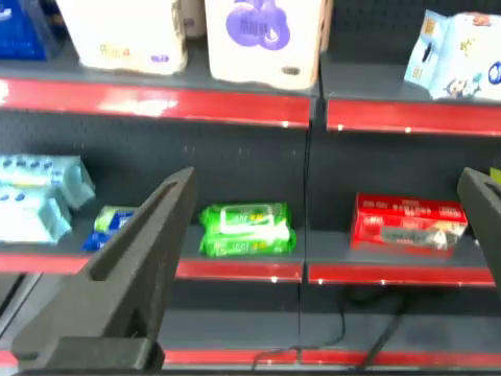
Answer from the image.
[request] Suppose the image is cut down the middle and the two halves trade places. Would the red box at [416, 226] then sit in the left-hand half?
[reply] yes
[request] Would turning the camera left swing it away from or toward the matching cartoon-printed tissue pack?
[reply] away from
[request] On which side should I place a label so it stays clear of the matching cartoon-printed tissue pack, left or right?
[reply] left
